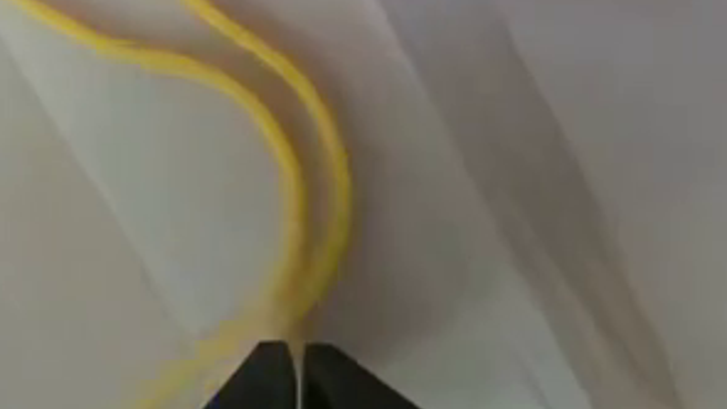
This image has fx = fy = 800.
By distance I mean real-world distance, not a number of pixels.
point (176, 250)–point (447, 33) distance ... 46 mm
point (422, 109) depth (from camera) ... 109 mm
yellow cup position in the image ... yellow cup not found
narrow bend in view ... yes
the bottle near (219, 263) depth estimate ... no bottle visible
